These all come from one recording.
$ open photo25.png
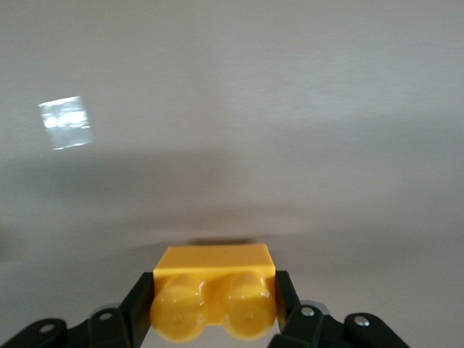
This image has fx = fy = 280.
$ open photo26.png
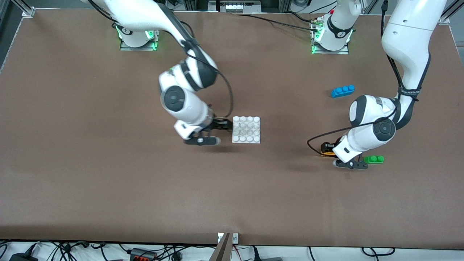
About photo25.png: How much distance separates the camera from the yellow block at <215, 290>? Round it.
It's 0.14 meters away.

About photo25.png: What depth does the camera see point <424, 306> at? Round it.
It's about 0.21 meters away.

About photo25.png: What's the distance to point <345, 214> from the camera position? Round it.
Close to 0.20 meters.

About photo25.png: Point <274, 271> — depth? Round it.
The camera is 0.14 meters from point <274, 271>.

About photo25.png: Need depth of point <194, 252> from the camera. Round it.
Maybe 0.16 meters.

